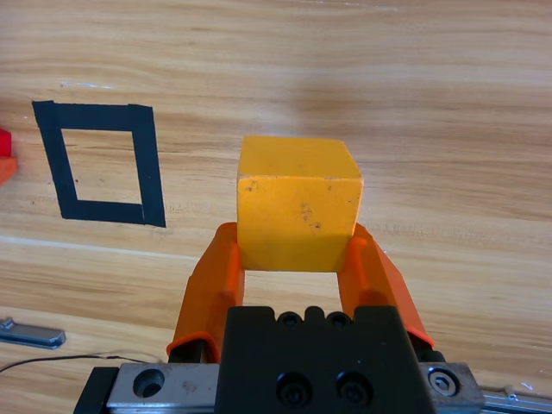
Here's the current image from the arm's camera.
Where along the depth axis is the yellow cube located at (297, 204), counting from the camera? 4.7 inches
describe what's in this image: A gripper with orange fingers holds a yellow cube over a light wood-grain surface, with a black tape outline to the left and part of a red-orange object at the left edge.
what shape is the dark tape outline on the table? It's roughly a square with an open middle.
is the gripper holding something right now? Yes, it has a block between its fingers.
Please report the distance between the lens and the rectangle located at (102, 163). 11.0 inches
